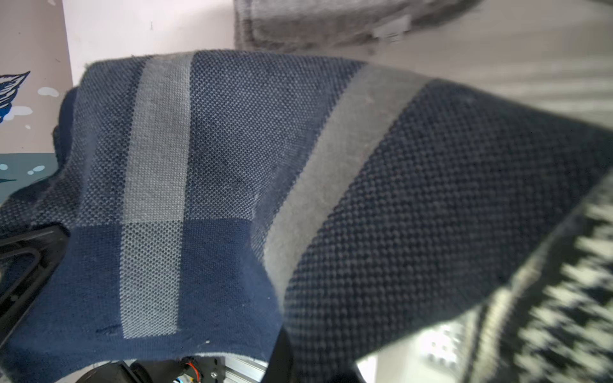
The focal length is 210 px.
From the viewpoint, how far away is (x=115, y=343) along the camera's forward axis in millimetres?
124

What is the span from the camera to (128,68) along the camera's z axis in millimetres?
98

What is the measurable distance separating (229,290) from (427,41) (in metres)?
0.243

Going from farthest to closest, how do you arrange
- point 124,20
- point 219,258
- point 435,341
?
point 124,20 > point 435,341 > point 219,258

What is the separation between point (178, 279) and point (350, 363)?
0.099m

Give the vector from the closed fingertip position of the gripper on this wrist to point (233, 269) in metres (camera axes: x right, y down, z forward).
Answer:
(-0.040, -0.011, 0.021)

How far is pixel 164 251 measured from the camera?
110 mm

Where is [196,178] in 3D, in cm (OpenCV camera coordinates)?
(-5.3, -0.5, 10.4)

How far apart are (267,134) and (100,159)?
7.9 cm

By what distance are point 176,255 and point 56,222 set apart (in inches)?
2.14

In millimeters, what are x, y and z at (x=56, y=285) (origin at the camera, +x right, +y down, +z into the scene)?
(-123, 44, 105)

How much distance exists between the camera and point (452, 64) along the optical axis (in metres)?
0.188

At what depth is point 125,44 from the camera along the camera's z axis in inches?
13.58

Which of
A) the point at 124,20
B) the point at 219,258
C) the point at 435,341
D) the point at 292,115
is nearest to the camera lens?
the point at 292,115

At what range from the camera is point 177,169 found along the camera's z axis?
0.102m

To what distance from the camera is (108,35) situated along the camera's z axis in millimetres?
358

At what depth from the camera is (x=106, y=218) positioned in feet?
0.335

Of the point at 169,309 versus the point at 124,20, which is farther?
the point at 124,20

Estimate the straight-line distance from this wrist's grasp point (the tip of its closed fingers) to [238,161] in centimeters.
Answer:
7.1

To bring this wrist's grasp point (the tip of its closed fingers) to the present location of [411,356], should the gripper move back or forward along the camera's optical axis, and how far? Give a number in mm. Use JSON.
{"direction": "forward", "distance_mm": 139}

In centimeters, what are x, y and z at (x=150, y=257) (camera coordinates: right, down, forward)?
(-8.0, 3.2, 10.9)

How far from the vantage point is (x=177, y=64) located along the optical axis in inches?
3.88

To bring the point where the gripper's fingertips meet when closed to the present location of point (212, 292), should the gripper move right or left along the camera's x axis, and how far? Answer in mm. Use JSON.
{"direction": "left", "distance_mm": 53}

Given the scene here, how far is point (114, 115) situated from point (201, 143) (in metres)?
0.040

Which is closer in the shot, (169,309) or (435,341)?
(169,309)

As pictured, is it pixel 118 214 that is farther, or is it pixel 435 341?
pixel 435 341

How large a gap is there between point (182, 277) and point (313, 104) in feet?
0.349
